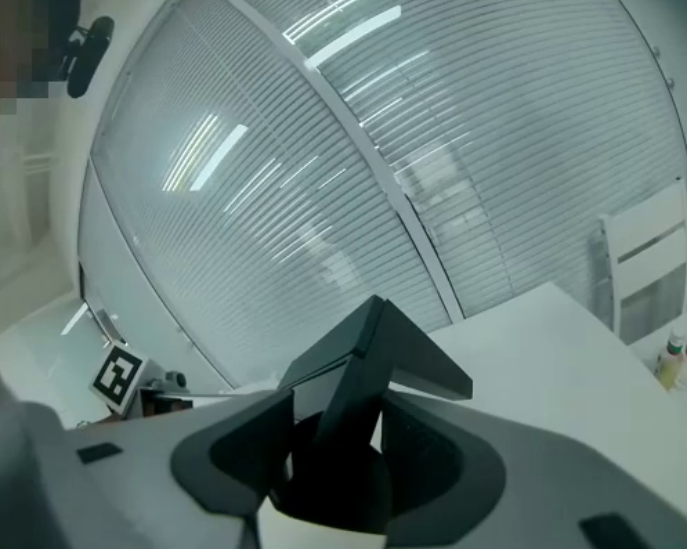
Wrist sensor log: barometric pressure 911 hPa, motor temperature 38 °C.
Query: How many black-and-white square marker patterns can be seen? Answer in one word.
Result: One
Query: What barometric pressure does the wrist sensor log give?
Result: 911 hPa
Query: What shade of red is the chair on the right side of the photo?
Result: The chair isn't red; it is white.
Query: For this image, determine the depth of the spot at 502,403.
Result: About 10.7 inches.
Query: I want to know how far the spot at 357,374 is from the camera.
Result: 3.4 inches or so.
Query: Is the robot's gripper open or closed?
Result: The gripper looks closed, with its dark jaws meeting at the tips.
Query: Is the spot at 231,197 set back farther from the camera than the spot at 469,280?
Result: Yes.
